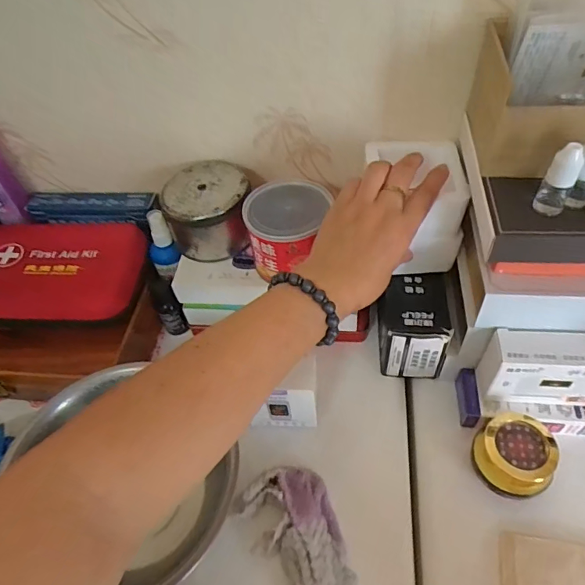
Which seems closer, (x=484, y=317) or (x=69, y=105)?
(x=484, y=317)

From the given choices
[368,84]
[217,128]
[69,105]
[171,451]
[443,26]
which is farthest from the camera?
[69,105]

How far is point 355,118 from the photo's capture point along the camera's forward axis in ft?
1.454

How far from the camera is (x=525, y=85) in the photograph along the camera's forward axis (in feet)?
1.236

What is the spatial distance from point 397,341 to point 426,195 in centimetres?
14.3

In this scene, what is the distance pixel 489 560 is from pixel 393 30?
18.03 inches

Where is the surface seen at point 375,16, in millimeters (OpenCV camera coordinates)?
(68, -227, 381)

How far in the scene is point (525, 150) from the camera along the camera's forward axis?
34.6 centimetres

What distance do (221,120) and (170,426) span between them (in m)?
0.321

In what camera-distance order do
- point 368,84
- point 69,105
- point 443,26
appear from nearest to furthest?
point 443,26 → point 368,84 → point 69,105

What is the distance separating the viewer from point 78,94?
1.844 feet

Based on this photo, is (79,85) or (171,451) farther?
(79,85)

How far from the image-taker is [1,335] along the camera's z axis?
1.777 ft

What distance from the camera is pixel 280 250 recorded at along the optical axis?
0.421 metres

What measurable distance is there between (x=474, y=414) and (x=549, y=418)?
70mm

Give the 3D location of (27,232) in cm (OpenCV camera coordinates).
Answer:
(-29.0, -6.6, 50.8)

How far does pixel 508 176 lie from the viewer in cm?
35.8

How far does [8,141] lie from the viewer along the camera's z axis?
1.609 feet

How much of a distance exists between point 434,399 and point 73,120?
1.734 ft

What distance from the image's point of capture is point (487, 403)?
445 millimetres

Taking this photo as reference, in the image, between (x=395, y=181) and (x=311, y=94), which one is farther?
(x=311, y=94)

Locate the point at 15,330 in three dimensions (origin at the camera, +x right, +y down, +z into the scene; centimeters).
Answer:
(-32.6, 4.5, 54.5)

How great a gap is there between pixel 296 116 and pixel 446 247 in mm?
194
